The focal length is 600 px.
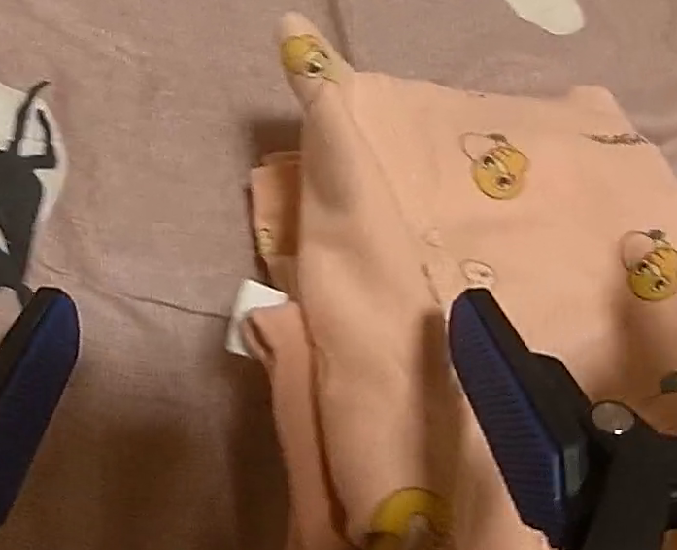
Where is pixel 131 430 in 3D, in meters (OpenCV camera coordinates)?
(-0.057, 0.046, 0.159)

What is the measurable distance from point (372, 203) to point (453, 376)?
0.146 ft

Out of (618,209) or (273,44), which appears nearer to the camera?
(618,209)

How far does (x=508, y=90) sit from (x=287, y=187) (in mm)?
125

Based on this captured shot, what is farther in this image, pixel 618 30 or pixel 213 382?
pixel 618 30

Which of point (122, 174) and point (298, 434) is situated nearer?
point (298, 434)

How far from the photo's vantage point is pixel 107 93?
198 millimetres

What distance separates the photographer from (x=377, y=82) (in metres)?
0.194

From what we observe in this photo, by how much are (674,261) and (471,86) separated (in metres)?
0.120

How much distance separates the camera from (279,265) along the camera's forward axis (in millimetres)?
188

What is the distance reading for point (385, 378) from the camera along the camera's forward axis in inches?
4.88

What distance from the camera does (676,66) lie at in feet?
1.064

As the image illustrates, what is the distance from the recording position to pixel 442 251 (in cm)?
16.9

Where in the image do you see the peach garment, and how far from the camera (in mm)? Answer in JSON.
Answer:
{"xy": [473, 272], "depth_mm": 171}

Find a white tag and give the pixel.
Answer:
(247,309)

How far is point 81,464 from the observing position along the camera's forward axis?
15.1 cm

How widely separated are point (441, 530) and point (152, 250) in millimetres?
121

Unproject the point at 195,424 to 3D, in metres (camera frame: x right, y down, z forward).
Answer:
(-0.039, 0.044, 0.165)

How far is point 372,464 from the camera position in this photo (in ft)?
0.382
